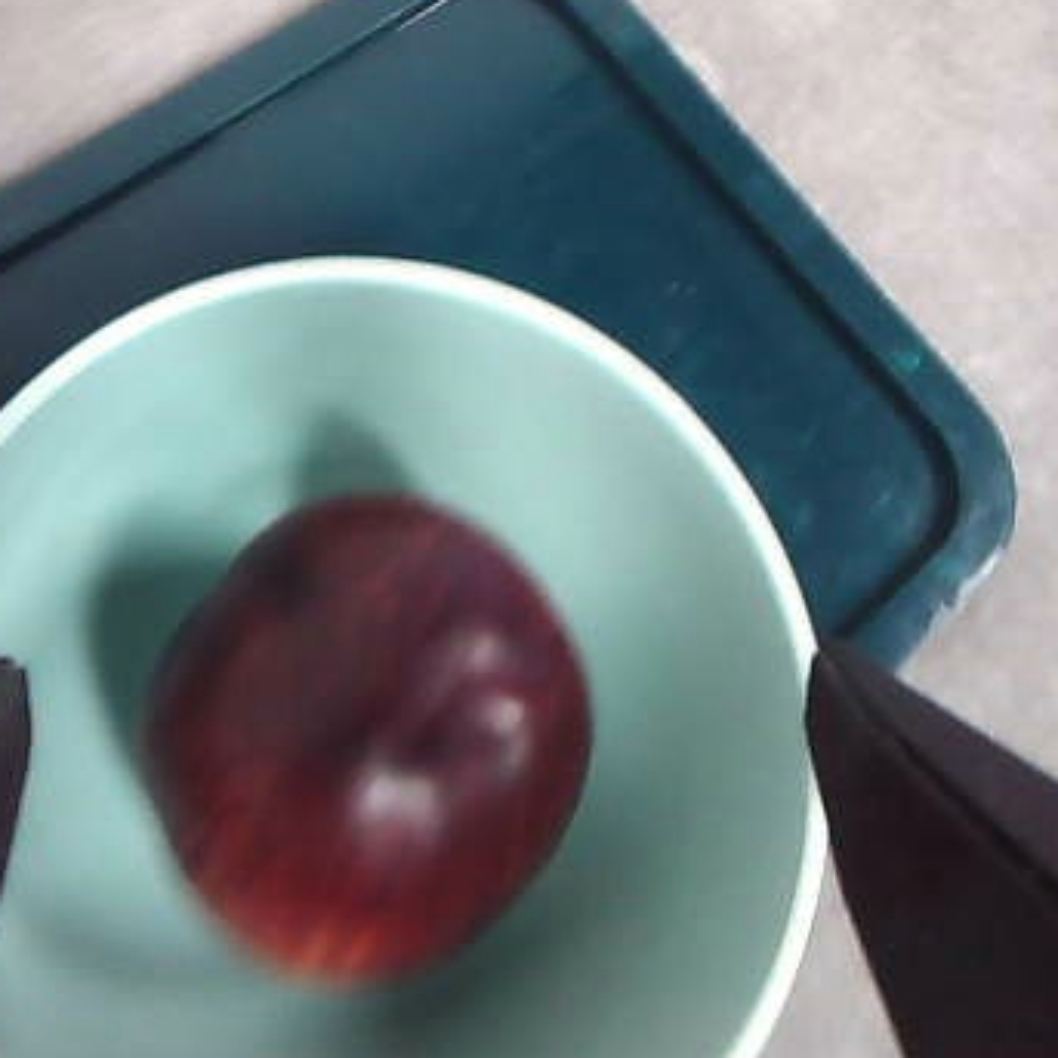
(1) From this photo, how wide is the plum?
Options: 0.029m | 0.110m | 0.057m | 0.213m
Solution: 0.057m
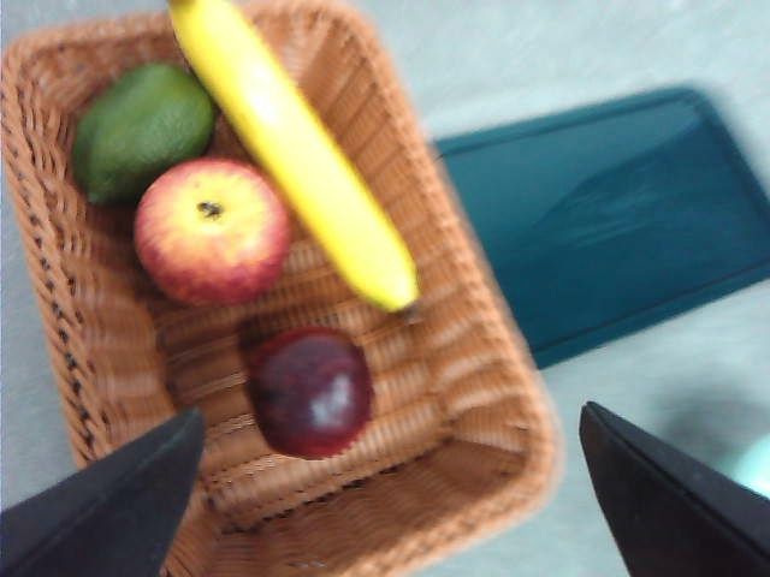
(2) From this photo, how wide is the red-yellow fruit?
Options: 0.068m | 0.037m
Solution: 0.068m
